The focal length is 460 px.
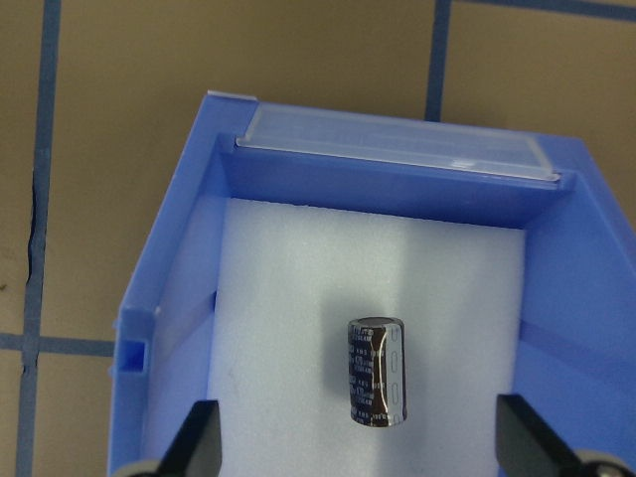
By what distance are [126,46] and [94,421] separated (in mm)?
229

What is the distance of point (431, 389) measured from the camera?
0.270m

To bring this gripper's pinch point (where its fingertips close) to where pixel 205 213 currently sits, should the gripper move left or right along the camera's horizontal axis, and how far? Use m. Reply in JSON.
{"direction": "left", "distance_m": 0.065}

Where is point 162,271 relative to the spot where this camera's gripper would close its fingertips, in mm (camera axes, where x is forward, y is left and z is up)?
(2, 68, 47)

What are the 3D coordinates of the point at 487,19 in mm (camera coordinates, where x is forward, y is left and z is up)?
(283, -101, 134)

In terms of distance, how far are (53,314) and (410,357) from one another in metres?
0.217

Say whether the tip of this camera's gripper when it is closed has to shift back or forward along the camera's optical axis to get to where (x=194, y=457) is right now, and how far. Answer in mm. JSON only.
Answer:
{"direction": "back", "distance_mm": 44}

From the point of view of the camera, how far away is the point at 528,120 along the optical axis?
11.29 inches

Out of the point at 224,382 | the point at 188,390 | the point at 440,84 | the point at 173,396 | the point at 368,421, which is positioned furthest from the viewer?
the point at 440,84

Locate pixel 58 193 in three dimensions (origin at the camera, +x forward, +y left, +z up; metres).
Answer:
(0.275, 0.160, 0.025)

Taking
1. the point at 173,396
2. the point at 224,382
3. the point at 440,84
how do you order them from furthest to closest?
the point at 440,84 > the point at 224,382 > the point at 173,396

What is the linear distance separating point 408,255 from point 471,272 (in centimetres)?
3.9

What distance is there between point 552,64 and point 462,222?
118 millimetres

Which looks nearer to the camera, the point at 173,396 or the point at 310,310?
the point at 173,396

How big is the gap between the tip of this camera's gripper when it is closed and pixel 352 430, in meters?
0.122

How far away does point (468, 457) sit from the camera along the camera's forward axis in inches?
10.72

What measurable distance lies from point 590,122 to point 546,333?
14.0 cm

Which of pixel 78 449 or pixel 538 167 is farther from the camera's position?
pixel 78 449

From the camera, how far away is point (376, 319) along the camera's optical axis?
0.258m

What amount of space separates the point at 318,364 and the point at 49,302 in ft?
0.549

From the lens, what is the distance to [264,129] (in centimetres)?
22.3

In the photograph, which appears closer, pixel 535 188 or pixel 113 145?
pixel 535 188

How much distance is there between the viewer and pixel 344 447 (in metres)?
0.269

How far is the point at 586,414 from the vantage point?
212 millimetres

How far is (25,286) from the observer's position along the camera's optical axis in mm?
277

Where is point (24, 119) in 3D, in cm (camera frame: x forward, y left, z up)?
(27.3, 17.9, 6.9)

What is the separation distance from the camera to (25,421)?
11.01 inches
